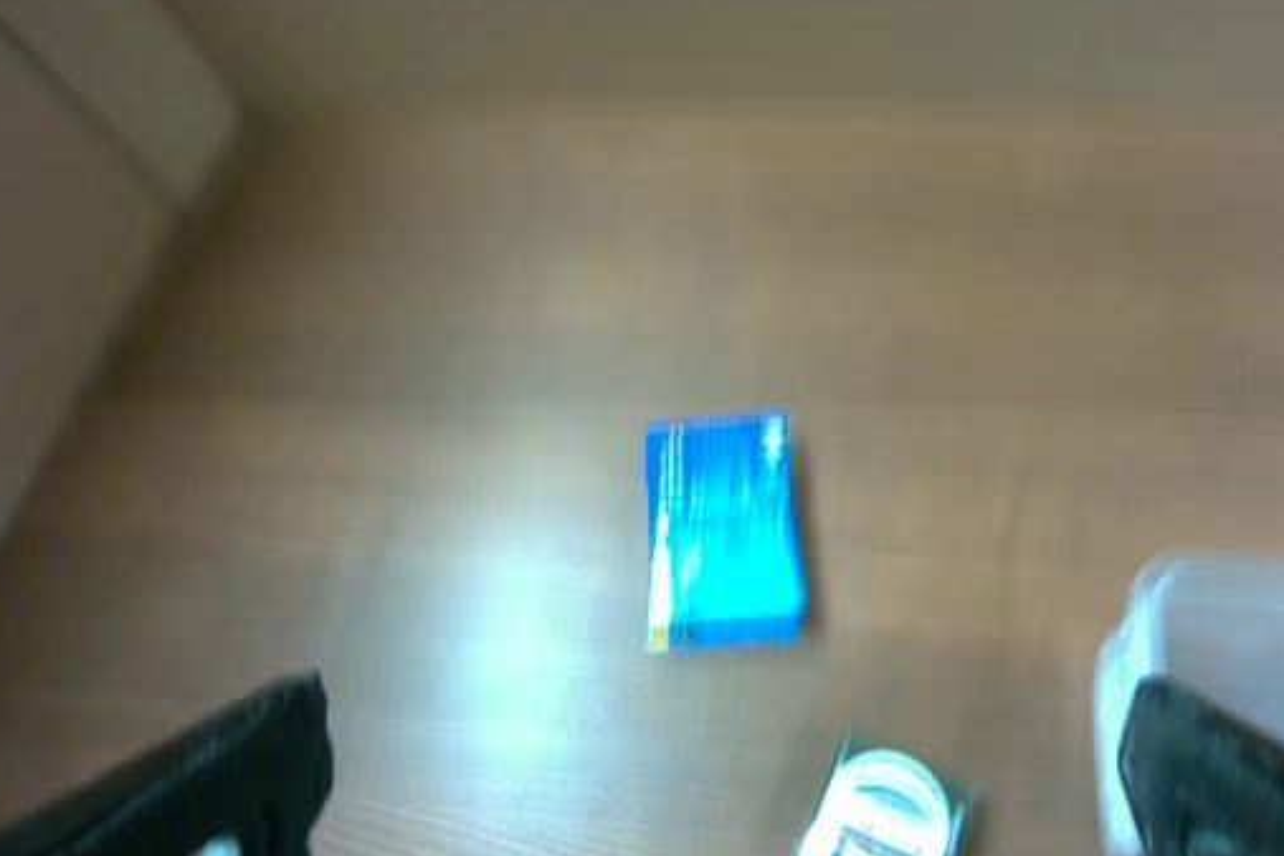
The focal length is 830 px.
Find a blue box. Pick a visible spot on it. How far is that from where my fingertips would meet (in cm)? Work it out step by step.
Where the fingertips would meet: at (721, 718), depth ≈ 9.5 cm
Blue box: at (725, 550), depth ≈ 43.4 cm
Forward = object depth - fingertip depth = 43.4 - 9.5 = 33.9 cm
Right of the fingertips ≈ -0.1 cm
Down from the fingertips ≈ 3.1 cm
Straight-line distance = sqrt(forward^2 + right^2 + down^2) = sqrt(33.9^2 + (-0.1)^2 + 3.1^2) = 34.0 cm
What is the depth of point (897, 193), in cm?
57.0
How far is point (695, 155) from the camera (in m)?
0.614
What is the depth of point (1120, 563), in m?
0.435
